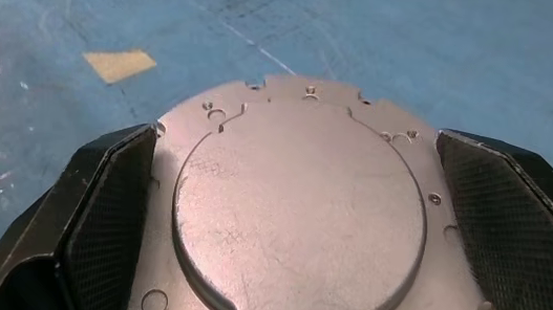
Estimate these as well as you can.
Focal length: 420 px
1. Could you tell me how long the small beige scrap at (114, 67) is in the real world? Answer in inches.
It comes to about 1.1 inches.
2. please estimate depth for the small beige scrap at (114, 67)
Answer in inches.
The depth is 7.5 inches.
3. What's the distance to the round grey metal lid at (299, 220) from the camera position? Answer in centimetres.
8.2 centimetres, roughly.
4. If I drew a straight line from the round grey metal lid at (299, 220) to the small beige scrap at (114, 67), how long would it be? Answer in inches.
About 5.3 inches.
